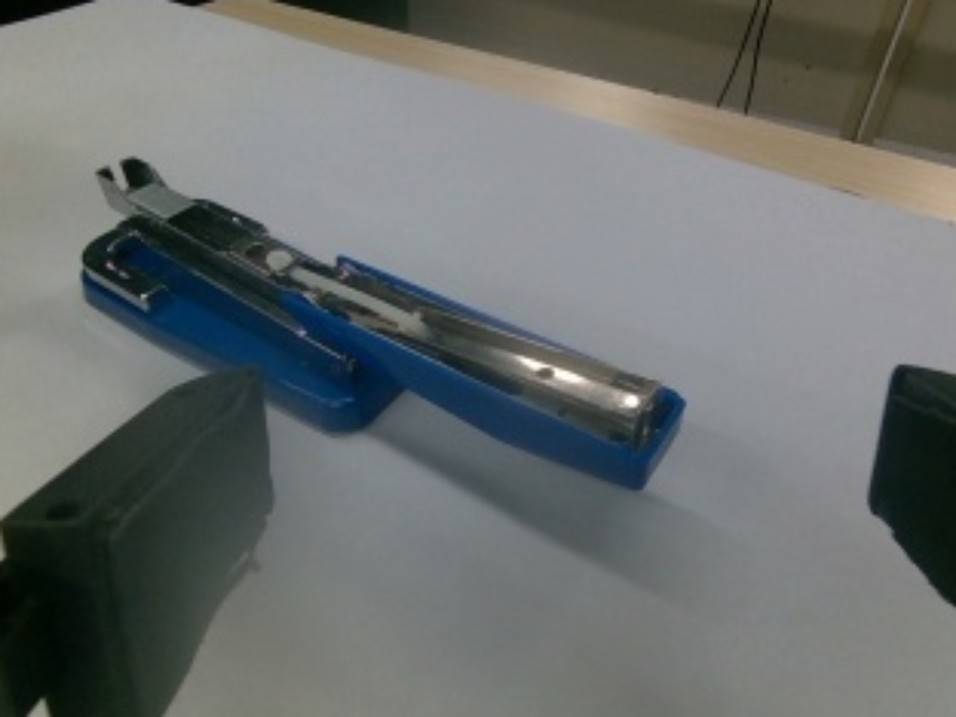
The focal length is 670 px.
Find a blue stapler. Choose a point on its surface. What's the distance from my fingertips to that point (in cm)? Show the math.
Where the fingertips would meet: pixel (560, 387), depth ~ 11.2 cm
Blue stapler: pixel (353, 338), depth ~ 18.1 cm
Ahead = object depth - fingertip depth = 18.1 - 11.2 = 6.9 cm
Right of the fingertips ~ -5.1 cm
Down from the fingertips ~ -0.9 cm
Straight-line distance = sqrt(ahead**2 + right**2 + down**2) = sqrt(6.9**2 + (-5.1)**2 + (-0.9)**2) = 8.6 cm
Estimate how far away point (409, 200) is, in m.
0.29
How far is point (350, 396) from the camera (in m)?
0.19
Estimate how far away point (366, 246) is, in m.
0.26
